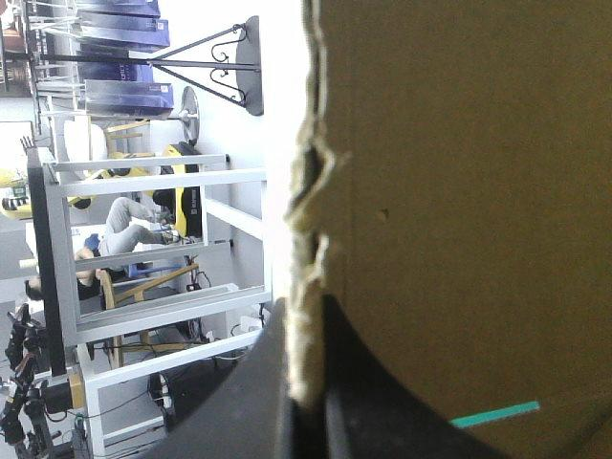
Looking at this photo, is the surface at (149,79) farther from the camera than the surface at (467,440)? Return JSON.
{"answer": true}
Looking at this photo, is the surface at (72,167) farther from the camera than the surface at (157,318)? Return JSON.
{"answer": true}
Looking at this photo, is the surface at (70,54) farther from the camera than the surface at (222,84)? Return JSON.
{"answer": false}
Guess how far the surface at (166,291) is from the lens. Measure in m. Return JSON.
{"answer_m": 3.52}
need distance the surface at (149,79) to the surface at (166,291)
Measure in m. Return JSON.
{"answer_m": 1.88}
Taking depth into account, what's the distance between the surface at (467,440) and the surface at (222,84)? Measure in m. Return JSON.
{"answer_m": 2.36}
